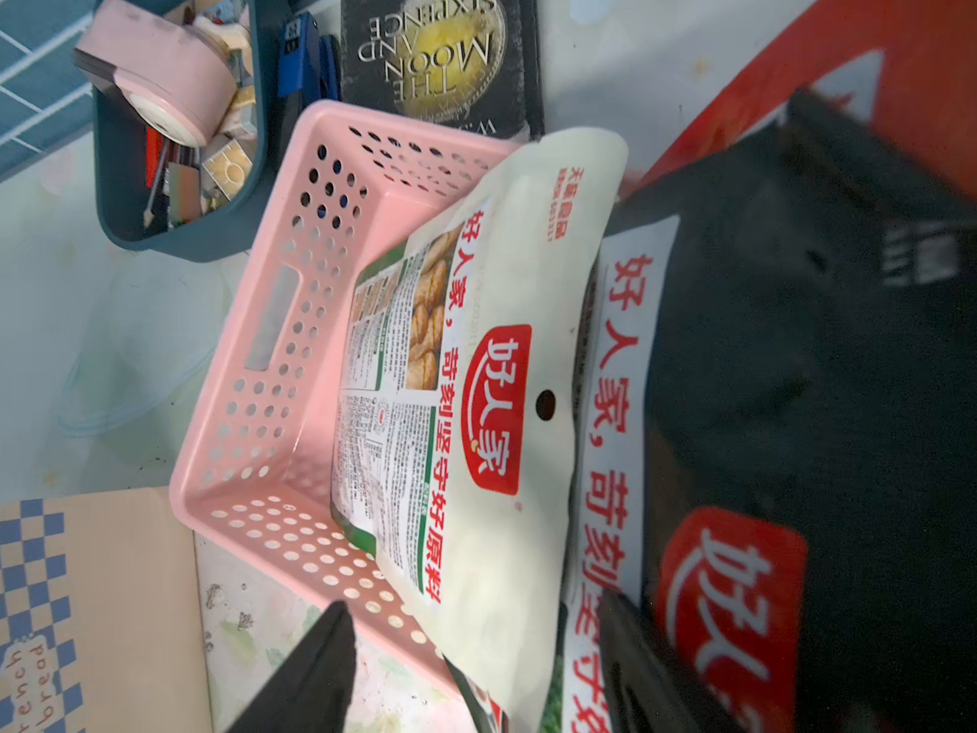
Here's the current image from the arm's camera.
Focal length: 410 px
Can you see if the pink basket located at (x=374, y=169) is left of the fingertips?
Yes.

The black book: still ahead of the fingertips after they advance 47 cm in the direction they face?
No.

how much do we shift the wrist sideways to center the fingers on the black book
2.4 cm to the left.

